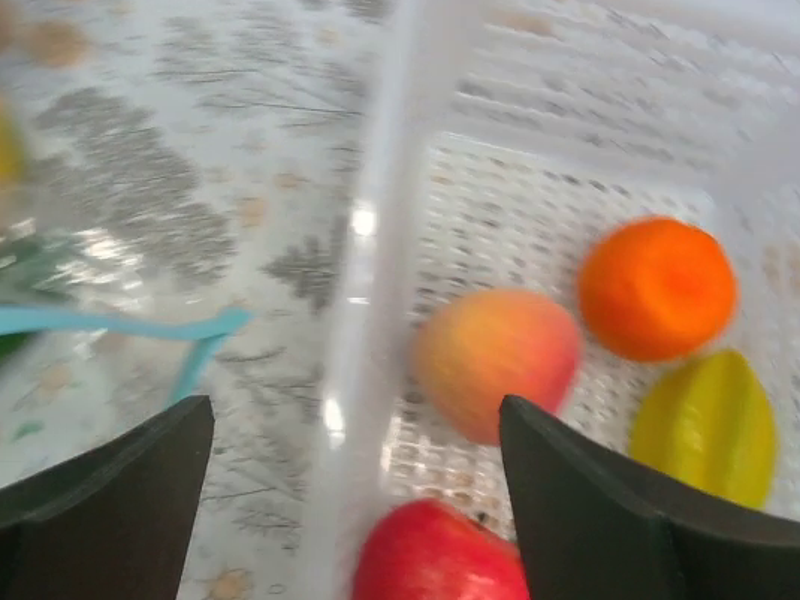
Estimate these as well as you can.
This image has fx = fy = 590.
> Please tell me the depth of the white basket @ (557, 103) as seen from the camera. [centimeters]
32.6
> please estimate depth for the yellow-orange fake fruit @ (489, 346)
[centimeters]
24.9
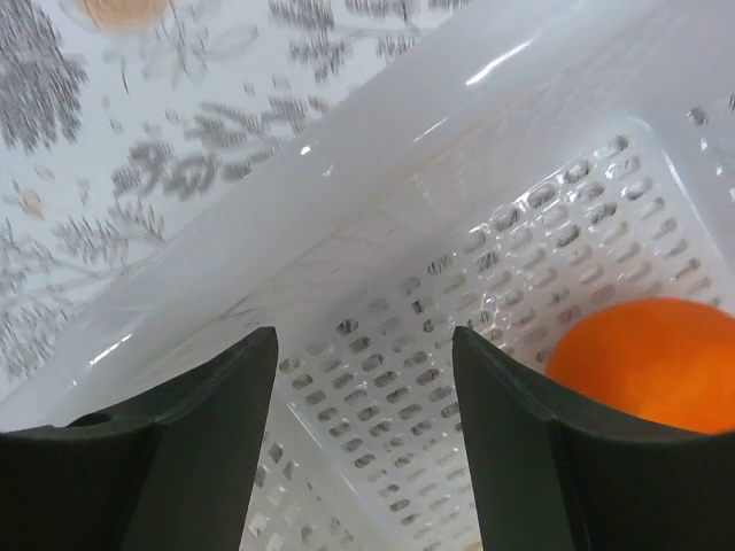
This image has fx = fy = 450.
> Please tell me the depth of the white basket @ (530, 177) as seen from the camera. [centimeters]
17.9
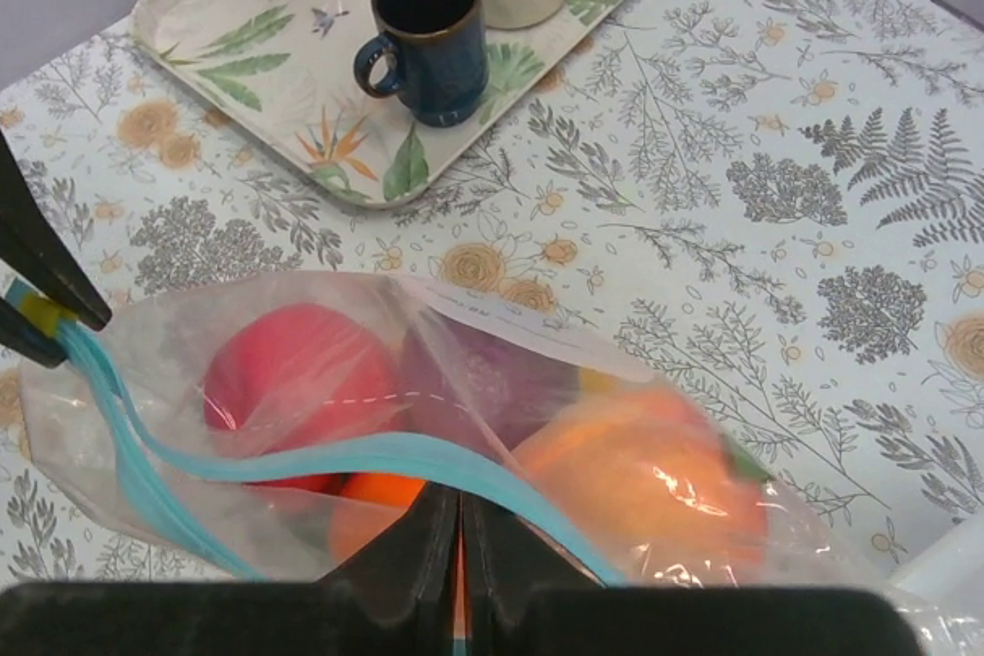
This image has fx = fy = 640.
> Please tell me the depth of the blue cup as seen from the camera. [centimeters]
35.9
